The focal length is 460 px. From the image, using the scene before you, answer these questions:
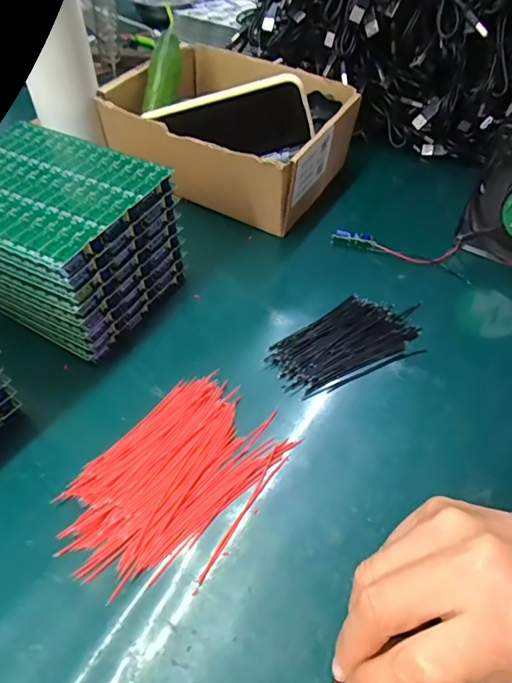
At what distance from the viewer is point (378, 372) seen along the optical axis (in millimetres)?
354

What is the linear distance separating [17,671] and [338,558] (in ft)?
0.572

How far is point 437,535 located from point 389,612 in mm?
38

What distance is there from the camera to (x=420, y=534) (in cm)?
21.0

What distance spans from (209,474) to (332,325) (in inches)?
6.21

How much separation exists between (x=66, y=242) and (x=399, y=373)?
0.253m

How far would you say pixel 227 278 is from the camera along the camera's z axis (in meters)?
0.425

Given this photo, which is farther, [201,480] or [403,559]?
[201,480]

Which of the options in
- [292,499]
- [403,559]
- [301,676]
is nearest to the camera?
[403,559]

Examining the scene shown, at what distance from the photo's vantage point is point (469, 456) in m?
0.315

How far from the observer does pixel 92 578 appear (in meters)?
0.258

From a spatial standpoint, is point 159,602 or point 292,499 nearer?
point 159,602

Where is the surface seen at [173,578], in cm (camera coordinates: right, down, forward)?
(-4.6, 13.2, 25.9)

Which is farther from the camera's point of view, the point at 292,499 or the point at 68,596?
the point at 292,499

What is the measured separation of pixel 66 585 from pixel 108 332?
170 mm

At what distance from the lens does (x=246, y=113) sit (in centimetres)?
43.9

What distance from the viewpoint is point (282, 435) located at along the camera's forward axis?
0.319 m

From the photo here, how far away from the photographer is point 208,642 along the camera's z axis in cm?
24.0

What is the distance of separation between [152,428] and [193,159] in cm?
26.1

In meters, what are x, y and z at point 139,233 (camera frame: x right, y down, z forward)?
(-0.085, -0.079, 0.338)

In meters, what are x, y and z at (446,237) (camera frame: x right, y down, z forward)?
(0.207, -0.112, 0.502)

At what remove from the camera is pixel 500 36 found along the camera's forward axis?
44.4cm

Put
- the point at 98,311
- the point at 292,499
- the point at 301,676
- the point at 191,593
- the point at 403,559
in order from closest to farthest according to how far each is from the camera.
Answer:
the point at 403,559, the point at 301,676, the point at 191,593, the point at 292,499, the point at 98,311
